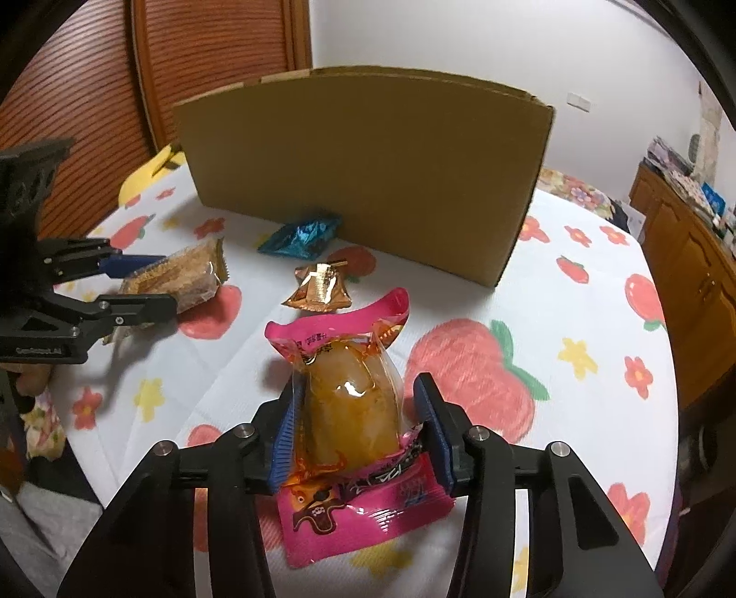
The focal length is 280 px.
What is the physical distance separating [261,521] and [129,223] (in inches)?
14.65

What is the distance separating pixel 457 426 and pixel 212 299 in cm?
16.9

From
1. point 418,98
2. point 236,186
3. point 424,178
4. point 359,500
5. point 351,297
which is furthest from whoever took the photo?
point 236,186

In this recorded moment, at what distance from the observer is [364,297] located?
175 millimetres

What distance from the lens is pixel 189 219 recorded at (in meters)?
0.25

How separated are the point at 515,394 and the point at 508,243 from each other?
85mm

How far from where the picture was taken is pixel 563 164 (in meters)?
1.43

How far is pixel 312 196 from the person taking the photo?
192 millimetres

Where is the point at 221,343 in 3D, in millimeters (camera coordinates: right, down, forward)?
(-83, 23, 152)

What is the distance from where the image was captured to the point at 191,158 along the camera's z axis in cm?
21.9

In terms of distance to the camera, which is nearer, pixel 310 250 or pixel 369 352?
pixel 369 352

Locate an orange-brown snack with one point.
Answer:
[354,409]

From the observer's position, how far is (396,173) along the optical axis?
14.9 centimetres

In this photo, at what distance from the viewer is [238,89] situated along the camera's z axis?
0.457ft

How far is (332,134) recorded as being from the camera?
0.15 meters

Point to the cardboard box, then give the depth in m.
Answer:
(369, 164), 0.152 m

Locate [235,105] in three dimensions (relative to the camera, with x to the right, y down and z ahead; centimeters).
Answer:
(-9.0, -14.3, 15.1)

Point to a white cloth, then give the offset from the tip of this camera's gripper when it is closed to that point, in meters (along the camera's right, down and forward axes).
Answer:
(529, 323), offset (0.106, -0.024, 0.029)

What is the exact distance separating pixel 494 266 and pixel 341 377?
0.12 m

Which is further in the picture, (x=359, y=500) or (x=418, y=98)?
(x=418, y=98)

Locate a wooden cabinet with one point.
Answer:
[691, 256]

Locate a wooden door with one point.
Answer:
(185, 69)
